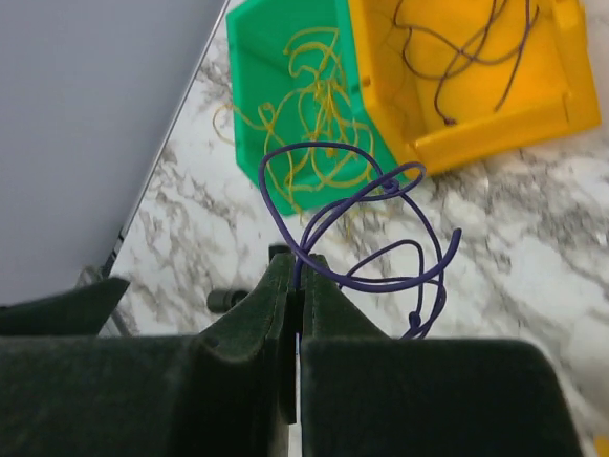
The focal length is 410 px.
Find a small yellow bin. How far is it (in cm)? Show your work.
Location: (550, 103)
Opposite edges: (358, 66), (586, 44)
Span in the image = √((586 − 358)² + (66 − 44)²) = 229 px
Physical span ≈ 12.6 cm
Depth = focal length × physical span / span in the image = 410 × 12.6 / 229 = 22.6 cm
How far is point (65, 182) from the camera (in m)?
0.55
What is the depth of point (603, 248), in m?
0.24
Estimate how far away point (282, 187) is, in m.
0.34
